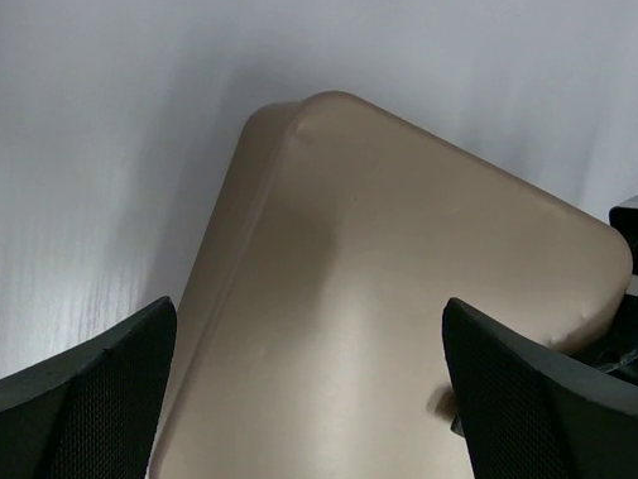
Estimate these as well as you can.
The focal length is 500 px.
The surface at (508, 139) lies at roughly 0.336 m from the camera.
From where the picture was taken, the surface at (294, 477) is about 0.202 m away.
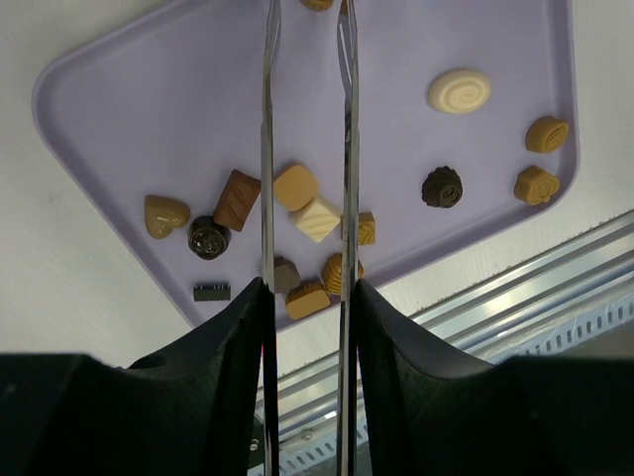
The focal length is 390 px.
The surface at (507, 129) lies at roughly 0.268 m from the camera.
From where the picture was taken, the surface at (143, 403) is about 0.044 m away.
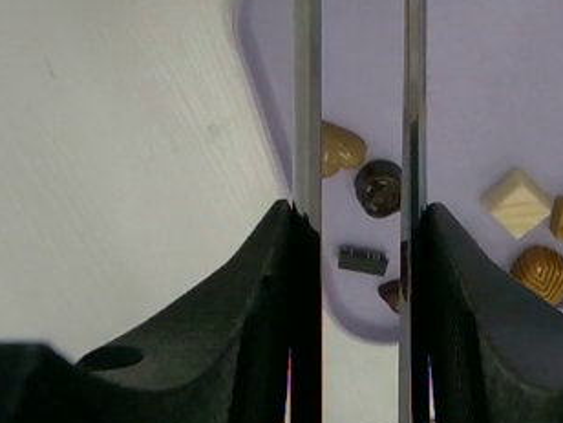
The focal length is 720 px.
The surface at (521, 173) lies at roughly 0.354 m from the camera.
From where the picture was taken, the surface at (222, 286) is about 0.101 m away.
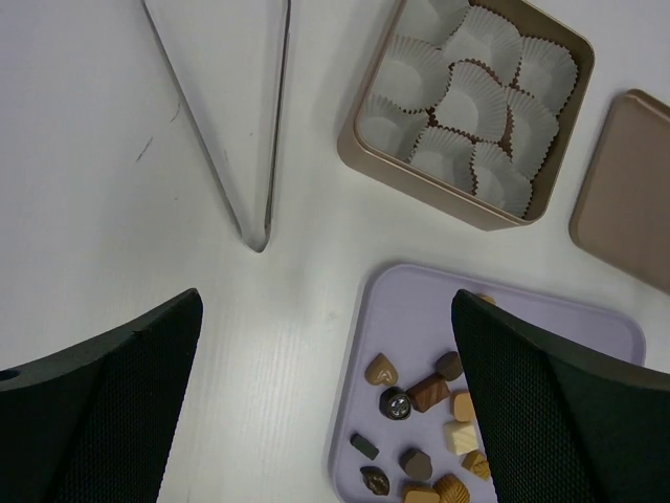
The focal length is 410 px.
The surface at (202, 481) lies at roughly 0.335 m from the camera.
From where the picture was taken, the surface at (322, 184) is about 0.368 m away.
